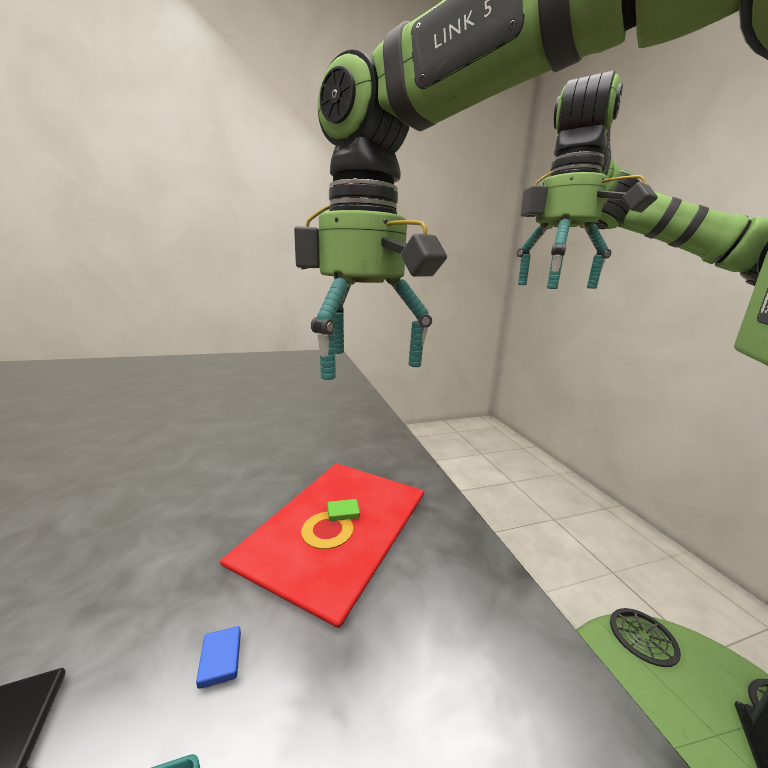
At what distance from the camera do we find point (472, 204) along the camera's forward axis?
2122 mm

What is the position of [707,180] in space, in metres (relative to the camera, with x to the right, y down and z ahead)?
(1.180, -0.742, 1.271)

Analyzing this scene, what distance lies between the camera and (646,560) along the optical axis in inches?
53.48

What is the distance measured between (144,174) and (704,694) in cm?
256.9

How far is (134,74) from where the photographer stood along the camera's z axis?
1.51 metres

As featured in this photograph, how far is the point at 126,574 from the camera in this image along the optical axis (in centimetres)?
35.2

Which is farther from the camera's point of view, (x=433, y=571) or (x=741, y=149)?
(x=741, y=149)

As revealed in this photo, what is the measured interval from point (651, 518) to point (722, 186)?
4.375 ft

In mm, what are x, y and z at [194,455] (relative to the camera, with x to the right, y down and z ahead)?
(-311, 117, 572)

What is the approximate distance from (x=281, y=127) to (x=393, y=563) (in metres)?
2.06

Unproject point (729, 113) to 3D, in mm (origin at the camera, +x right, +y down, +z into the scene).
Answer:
(1189, -931, 1199)

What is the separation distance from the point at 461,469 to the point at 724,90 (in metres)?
1.82

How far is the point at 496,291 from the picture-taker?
2.35m

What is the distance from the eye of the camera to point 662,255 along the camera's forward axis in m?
1.43

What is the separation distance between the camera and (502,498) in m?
1.70

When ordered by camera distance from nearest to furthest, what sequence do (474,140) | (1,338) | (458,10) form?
(458,10) < (1,338) < (474,140)

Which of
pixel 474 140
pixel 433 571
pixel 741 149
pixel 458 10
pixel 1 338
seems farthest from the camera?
pixel 474 140

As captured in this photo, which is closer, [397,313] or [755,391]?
[755,391]

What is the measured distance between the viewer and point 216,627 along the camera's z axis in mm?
304

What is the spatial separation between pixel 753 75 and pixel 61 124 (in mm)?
2614

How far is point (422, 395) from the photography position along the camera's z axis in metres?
2.44

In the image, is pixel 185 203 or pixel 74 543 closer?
pixel 74 543

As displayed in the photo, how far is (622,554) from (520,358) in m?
1.26
